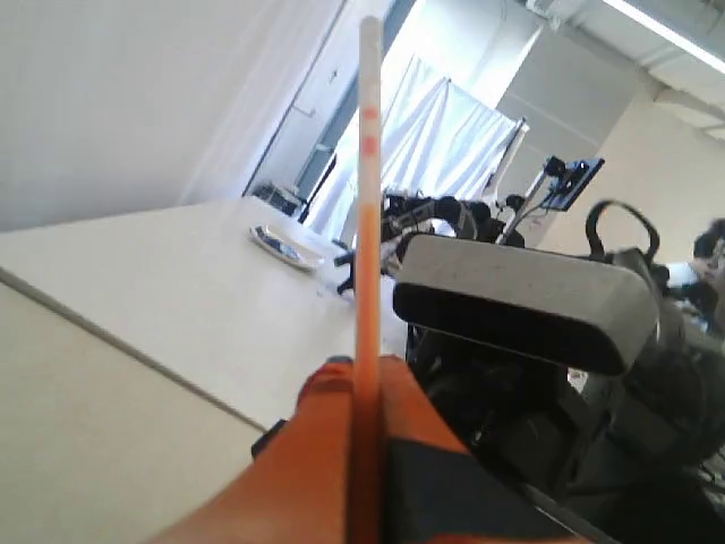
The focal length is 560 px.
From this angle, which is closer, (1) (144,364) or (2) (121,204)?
(1) (144,364)

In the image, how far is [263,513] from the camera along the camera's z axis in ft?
0.208

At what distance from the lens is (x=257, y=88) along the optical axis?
186.0 centimetres

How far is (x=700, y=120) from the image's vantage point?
5.527 m

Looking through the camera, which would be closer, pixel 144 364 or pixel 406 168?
pixel 144 364

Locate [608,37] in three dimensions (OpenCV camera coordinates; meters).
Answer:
(2.451, -2.068, 5.571)

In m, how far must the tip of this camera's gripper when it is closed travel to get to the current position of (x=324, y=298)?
1.496

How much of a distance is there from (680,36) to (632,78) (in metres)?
0.920

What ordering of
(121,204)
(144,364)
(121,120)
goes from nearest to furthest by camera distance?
(144,364) → (121,120) → (121,204)

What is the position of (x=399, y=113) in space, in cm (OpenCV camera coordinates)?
(28.9, -100.8, 422.6)

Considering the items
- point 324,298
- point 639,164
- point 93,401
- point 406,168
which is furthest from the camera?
point 639,164

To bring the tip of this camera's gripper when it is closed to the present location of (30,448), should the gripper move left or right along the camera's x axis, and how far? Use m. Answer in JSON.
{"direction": "left", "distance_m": 0.343}

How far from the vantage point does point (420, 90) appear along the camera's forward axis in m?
4.211

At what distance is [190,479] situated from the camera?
0.659m

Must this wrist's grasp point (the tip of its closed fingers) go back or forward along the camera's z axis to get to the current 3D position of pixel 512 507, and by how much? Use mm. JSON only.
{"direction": "back", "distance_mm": 52}

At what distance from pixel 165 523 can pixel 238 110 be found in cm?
142.6

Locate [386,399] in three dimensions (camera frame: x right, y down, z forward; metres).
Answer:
(0.004, 0.026, 0.095)

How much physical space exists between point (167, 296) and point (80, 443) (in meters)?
0.480

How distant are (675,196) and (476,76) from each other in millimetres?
2317

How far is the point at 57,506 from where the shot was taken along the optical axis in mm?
534

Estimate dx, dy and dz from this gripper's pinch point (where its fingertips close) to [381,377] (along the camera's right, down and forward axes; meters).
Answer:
(0.002, -0.008, -0.017)

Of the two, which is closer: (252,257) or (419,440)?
(419,440)

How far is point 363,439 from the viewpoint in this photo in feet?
0.315

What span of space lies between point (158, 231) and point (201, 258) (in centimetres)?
13.4

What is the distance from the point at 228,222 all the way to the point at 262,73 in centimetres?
50.2

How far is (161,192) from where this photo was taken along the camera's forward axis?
1566 millimetres

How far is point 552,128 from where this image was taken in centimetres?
567.6
